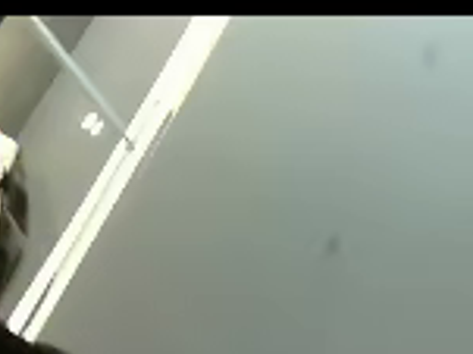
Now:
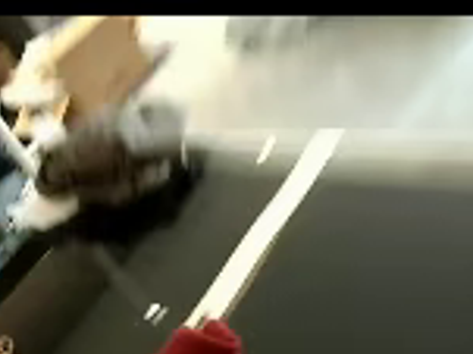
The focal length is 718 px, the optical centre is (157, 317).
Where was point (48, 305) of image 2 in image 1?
[2, 67]
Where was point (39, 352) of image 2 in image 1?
out of view
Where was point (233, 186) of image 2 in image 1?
out of view
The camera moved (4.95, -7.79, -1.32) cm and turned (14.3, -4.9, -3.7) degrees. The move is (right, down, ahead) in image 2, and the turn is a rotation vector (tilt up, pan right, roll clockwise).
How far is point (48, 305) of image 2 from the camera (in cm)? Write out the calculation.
In image 1: (2, 67)
Lens distortion: small
With the camera's turn undone = (2, 67) rotated by (-14.3, 4.9, 3.7) degrees = (82, 251)
Parallax in y = 251 - 305 = -54 px
Pixels from centre = 251 - 317 = -66 px
Depth = (focal length * move down - pixels from centre * move ahead) / parallax = (718 * (-7.79) - (-66) * (-1.32)) / (-54) = (-5593.22 - 87.12) / (-54) = -5680.34 / (-54) = 105.2 cm
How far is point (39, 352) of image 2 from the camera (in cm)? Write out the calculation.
In image 1: out of view, so can't triangulate
Depth by eye ~ 98.3 cm
